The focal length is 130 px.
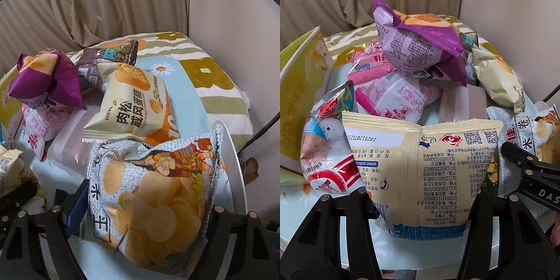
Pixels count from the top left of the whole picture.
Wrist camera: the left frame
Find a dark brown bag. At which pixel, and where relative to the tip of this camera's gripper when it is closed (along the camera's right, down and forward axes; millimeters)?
(108, 58), offset (-43, -162, 35)

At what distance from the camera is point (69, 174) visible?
149mm

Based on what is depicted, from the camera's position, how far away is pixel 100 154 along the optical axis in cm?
9.0

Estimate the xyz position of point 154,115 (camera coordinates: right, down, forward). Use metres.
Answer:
(0.013, -0.022, 0.120)

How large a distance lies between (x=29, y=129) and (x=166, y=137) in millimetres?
200

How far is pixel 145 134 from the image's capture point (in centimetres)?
11.7

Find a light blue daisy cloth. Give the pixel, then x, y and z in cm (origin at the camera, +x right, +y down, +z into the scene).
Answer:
[188,94], at (7.3, -6.8, 18.3)

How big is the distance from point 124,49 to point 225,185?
0.22 meters

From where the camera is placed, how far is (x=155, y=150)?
0.280ft

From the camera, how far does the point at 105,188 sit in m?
0.07

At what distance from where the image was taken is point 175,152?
78mm

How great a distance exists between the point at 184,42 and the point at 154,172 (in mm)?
915

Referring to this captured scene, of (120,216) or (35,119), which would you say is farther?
(35,119)

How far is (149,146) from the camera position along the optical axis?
0.374 feet

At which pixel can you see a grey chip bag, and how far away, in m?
(153, 198), 0.062 m

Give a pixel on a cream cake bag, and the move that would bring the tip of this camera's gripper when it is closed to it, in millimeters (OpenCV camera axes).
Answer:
[132,105], offset (-4, -71, -20)

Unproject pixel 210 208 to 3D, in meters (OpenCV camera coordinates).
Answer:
(0.043, 0.041, 0.064)

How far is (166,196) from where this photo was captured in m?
0.06

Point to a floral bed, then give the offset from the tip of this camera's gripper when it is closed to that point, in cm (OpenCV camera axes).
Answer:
[207, 71], offset (30.2, -35.1, 34.8)

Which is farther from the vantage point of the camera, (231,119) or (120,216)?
(231,119)

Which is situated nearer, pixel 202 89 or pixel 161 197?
pixel 161 197

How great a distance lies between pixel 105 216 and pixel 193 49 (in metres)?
0.83
